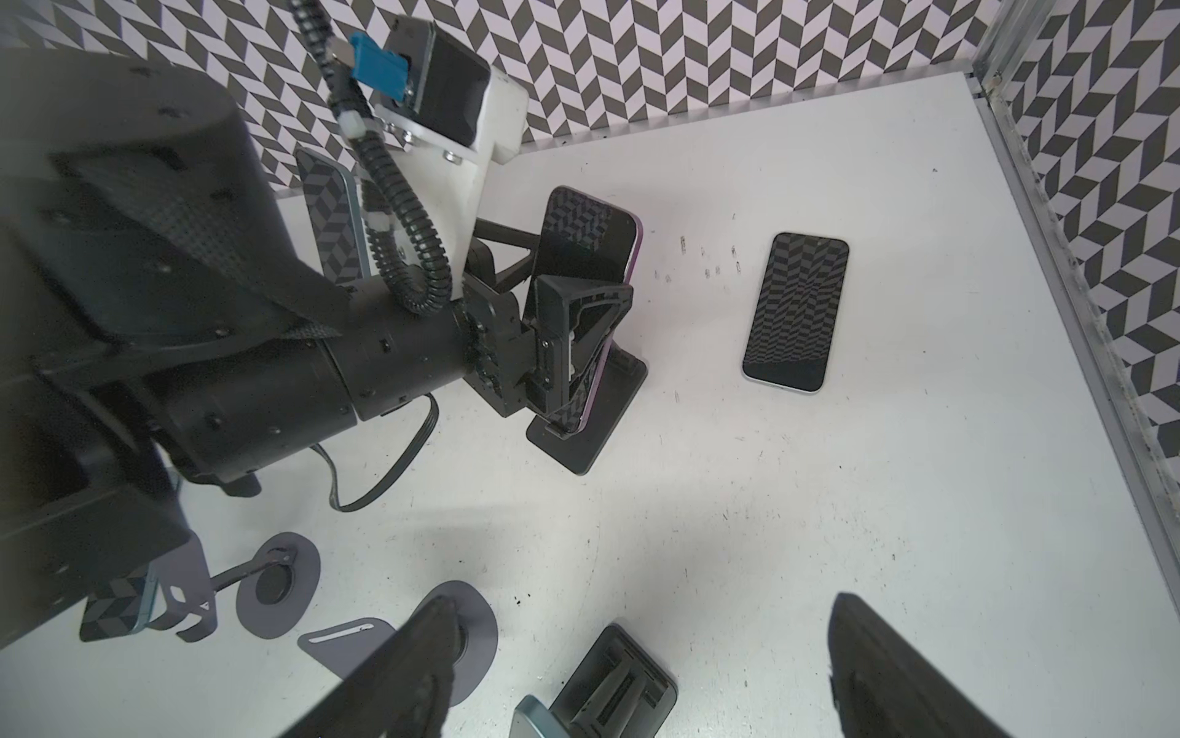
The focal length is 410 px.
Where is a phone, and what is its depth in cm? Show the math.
Pixel: (788, 344)
Edges: (779, 385), (813, 236)
Size in pixels = sqrt((813 - 779)**2 + (385 - 236)**2) = 153 px
Physical size ~ 15.2 cm
Depth = focal length * physical size / size in pixels = 410 * 15.2 / 153 = 40.7 cm
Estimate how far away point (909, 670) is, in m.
0.067
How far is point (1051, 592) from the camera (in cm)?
29.0
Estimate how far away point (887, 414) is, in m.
0.349
